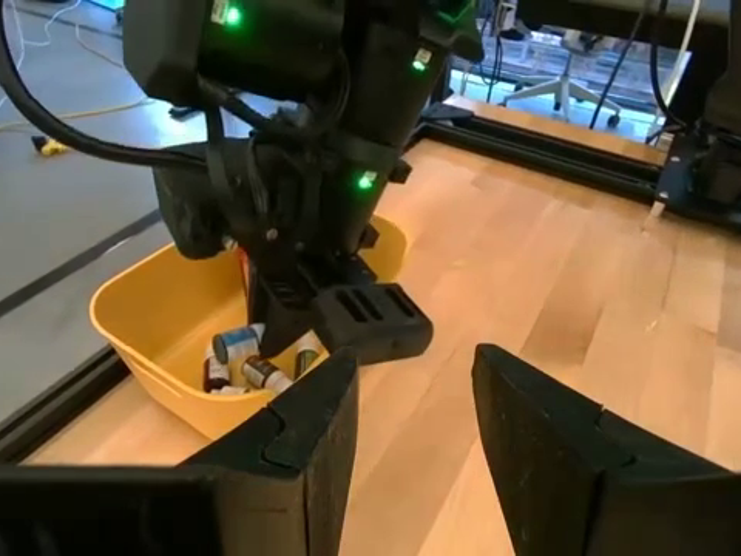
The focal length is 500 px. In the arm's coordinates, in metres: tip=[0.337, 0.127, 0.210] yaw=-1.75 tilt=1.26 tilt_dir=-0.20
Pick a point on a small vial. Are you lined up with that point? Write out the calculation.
Small vial: at (266, 377)
Spot straight below the gripper: below the image
Gap right in the image ≈ -0.069 m
Gap up in the image ≈ 0.137 m
Image right, in the arm's axes = (cos(yaw), sin(yaw)) = (cos(-1.75), sin(-1.75)) = (-0.178, -0.984)
Image up, in the arm's axes = (-sin(yaw), cos(yaw)) = (0.984, -0.178)
Move = gap right × image right + gap up × image up = -0.069 × (-0.178, -0.984) + 0.137 × (0.984, -0.178) = (0.147, 0.044) m
New position = tip + move = (0.337, 0.127) + (0.147, 0.044) = (0.484, 0.171) m
Length of the move = √(0.147² + 0.044²) = 0.153 m
Lined up (within 0.02 m)? 0.153 ≥ 0.02, so no
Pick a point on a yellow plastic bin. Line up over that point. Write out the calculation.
Yellow plastic bin: at (173, 301)
Spot straight below the gripper: below the image
Gap right in the image ≈ -0.154 m
Gap up in the image ≈ 0.214 m
Image right, in the arm's axes = (cos(yaw), sin(yaw)) = (cos(-1.75), sin(-1.75)) = (-0.178, -0.984)
Image up, in the arm's axes = (-sin(yaw), cos(yaw)) = (0.984, -0.178)
Move = gap right × image right + gap up × image up = -0.154 × (-0.178, -0.984) + 0.214 × (0.984, -0.178) = (0.238, 0.113) m
New position = tip + move = (0.337, 0.127) + (0.238, 0.113) = (0.575, 0.240) m
Length of the move = √(0.238² + 0.113²) = 0.263 m
Lined up to begin with (within 0.02 m)? 0.263 ≥ 0.02, so no
